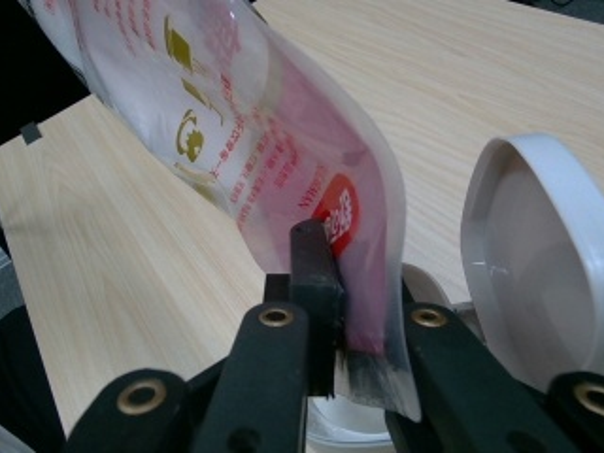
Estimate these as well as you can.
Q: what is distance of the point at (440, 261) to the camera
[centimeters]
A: Depth: 29.5cm.
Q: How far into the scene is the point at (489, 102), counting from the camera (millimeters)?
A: Somewhere near 382mm.
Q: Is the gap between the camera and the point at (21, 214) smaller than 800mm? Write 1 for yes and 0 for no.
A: 1
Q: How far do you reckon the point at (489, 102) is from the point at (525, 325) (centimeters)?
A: It comes to 30.7cm.
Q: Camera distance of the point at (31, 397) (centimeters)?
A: Maybe 36.9cm.
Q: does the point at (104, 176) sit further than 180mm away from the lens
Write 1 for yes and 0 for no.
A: 1
